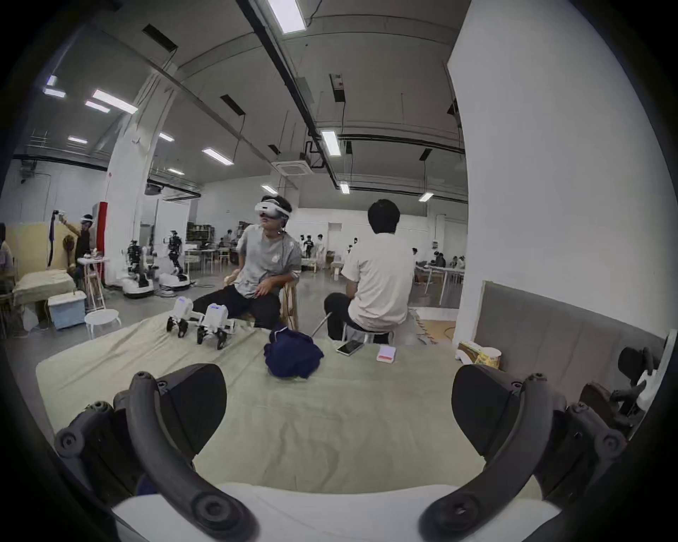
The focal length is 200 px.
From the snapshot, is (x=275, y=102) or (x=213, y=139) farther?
(x=213, y=139)

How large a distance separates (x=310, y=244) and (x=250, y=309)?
7.703 meters

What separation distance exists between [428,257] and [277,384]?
29.103ft

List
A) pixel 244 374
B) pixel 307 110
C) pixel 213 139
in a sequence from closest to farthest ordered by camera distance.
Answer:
pixel 244 374 < pixel 307 110 < pixel 213 139

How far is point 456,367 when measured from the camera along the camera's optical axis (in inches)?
29.35

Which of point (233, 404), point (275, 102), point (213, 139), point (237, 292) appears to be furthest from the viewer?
point (213, 139)

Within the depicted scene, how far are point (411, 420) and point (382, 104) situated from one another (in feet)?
21.651

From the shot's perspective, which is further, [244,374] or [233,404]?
[244,374]

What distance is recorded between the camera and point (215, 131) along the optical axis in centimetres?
515.0

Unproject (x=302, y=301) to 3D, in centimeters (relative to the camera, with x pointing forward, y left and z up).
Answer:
(374.6, 70.0, -57.2)

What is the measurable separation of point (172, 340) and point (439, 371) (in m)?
1.235

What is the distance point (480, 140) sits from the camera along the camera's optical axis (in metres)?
1.010

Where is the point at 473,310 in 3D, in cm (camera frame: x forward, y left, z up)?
(118.1, -93.3, -26.8)

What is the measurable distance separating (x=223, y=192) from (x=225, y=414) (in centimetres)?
1101.2

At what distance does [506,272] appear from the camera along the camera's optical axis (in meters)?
0.854

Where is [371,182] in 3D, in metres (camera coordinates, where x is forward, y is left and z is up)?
(8.540, -1.477, 4.082)

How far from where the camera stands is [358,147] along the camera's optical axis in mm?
7147

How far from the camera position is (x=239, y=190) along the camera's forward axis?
871.5 centimetres

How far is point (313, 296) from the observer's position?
4220 millimetres

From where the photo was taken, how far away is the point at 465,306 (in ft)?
4.244

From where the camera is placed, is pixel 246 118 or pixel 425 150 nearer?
pixel 246 118

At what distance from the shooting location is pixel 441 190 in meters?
8.115

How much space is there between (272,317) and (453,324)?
8.422 feet
